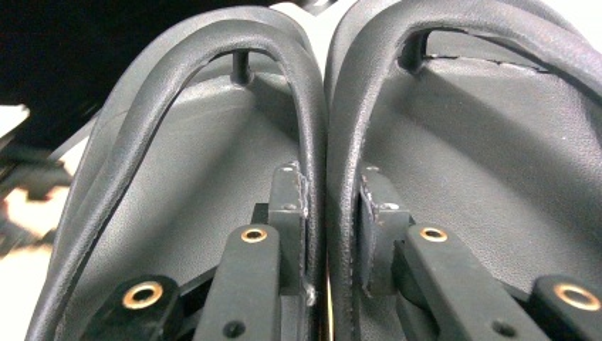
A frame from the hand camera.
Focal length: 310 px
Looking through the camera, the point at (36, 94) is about 488 millimeters away.
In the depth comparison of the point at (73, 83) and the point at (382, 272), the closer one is the point at (382, 272).
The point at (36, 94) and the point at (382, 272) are 619 millimeters apart.
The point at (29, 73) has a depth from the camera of 471 millimeters.
